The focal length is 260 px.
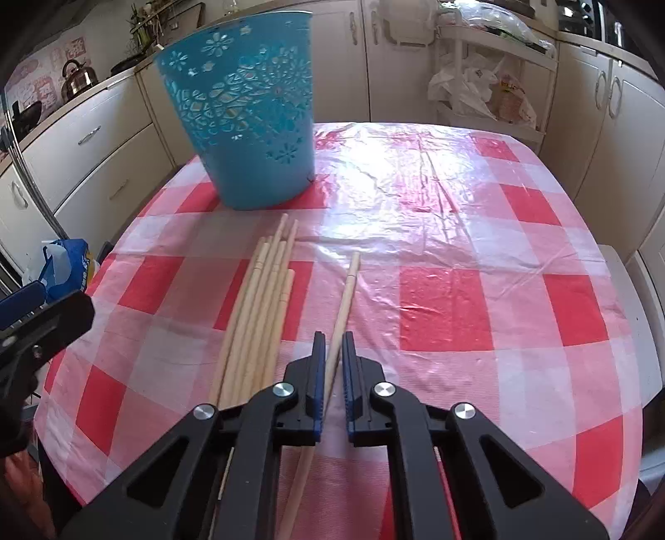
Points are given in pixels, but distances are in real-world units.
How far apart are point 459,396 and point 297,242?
0.472ft

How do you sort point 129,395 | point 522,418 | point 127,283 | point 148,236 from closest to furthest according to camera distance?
point 522,418 < point 129,395 < point 127,283 < point 148,236

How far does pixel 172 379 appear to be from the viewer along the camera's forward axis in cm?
12.3

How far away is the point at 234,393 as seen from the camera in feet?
0.39

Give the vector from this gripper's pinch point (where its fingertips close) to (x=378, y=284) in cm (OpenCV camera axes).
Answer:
(2.5, -3.3, 2.4)

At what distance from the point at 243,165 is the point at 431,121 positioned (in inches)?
37.32

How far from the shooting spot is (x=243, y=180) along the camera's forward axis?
18.7 cm

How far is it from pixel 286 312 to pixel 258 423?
89mm

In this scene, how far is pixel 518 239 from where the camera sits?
6.33 inches

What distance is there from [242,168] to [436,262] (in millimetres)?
157

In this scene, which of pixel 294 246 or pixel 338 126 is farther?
pixel 338 126

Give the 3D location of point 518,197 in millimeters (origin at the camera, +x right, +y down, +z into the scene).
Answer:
(177, -77, 190)

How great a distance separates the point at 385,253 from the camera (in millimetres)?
167

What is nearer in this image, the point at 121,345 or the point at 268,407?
the point at 268,407

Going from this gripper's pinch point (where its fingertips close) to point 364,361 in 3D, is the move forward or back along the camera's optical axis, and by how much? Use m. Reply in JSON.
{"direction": "back", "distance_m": 0.032}

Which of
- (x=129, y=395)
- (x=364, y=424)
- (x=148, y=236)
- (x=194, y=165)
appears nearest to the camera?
(x=364, y=424)

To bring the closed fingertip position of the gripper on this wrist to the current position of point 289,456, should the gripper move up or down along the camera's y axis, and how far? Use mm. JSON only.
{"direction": "down", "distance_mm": 47}

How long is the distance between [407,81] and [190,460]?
1058 mm

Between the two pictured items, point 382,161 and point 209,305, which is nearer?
point 209,305

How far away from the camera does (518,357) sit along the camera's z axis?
0.11 metres

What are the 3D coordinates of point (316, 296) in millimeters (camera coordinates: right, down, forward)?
(-10, 11, 152)

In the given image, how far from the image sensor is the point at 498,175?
0.698ft

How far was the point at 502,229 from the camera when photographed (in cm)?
16.9

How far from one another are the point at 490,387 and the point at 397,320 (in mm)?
65

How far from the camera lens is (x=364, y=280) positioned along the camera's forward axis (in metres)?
0.16

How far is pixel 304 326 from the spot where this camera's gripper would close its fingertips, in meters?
0.02

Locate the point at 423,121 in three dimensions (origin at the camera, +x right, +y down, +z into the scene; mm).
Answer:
(350, -617, 828)
